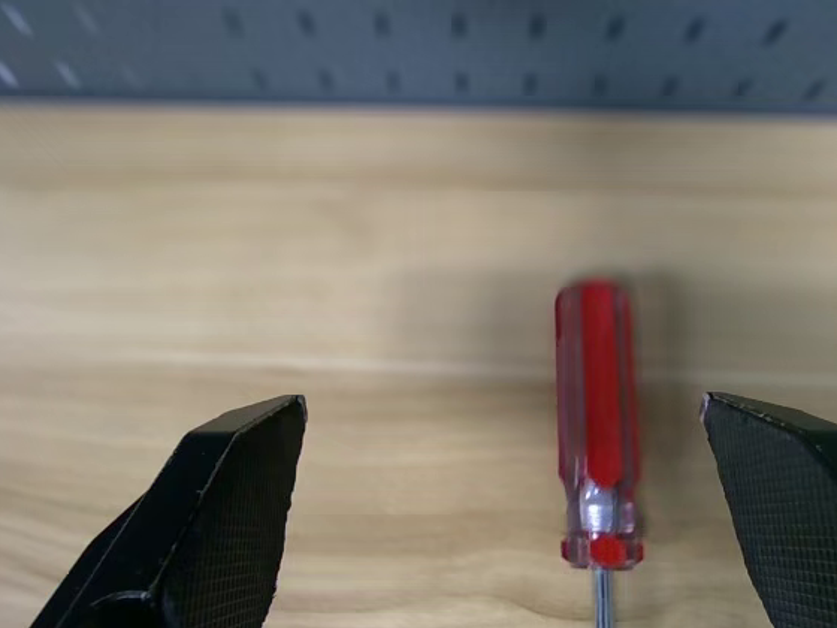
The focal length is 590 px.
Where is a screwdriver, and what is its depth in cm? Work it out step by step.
Location: (598, 467)
Endpoints: (566, 499), (633, 497)
Size in the image = sqrt((633 - 566)^2 + (499 - 497)^2) = 67 px
Real size: about 2.0 cm
Depth = focal length * real size / size in the image = 590 * 2.0 / 67 = 17.6 cm
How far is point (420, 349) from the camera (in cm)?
20.1
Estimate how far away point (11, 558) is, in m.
0.19
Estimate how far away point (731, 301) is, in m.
0.20
